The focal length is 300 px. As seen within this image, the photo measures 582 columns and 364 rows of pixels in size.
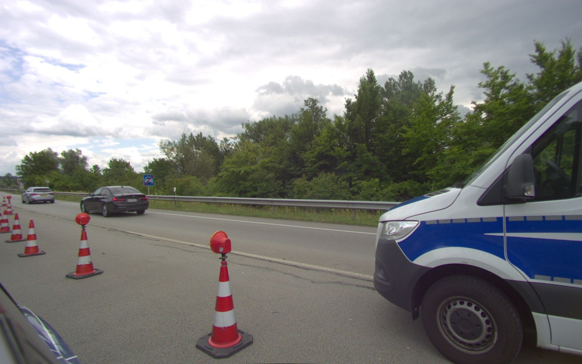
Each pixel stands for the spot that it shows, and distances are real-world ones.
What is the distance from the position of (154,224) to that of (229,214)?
3.84m

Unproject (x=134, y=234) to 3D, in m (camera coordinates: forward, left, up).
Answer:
(9.26, 4.67, -1.60)

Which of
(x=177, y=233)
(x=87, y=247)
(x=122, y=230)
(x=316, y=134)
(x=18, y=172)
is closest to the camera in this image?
(x=87, y=247)

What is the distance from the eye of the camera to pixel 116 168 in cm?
5940

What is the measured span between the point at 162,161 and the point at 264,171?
33.4m

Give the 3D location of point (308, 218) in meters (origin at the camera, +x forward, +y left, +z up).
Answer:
(11.95, -0.87, -1.46)

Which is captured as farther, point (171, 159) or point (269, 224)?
point (171, 159)

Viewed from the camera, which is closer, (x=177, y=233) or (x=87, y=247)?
(x=87, y=247)

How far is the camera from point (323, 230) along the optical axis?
30.7 ft

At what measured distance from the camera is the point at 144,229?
1039cm

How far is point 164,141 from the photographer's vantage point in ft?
170

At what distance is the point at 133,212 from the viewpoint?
44.8 feet

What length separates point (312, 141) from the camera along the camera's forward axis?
23.8 metres

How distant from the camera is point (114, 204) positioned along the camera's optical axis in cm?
1351

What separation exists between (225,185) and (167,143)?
104ft

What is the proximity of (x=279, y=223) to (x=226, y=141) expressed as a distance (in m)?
71.1

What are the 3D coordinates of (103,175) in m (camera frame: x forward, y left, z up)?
(62.18, 37.60, 1.14)

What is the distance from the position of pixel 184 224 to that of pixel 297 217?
440 cm

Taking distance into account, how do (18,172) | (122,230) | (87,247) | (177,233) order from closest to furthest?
(87,247)
(177,233)
(122,230)
(18,172)

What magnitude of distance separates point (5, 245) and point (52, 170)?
279 ft

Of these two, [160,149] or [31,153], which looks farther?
[31,153]

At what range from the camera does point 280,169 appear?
2063 centimetres

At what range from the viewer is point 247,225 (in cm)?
1092
